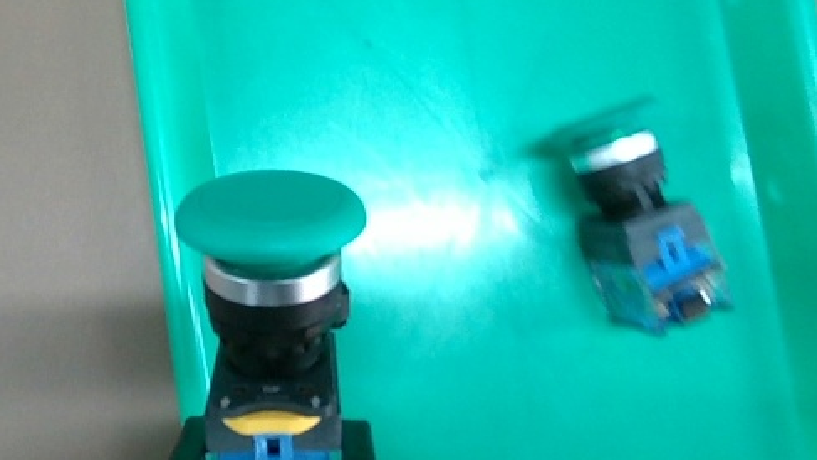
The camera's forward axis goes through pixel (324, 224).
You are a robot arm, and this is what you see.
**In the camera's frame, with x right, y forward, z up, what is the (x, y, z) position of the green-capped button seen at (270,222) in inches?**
-0.4, 4.7, 0.0

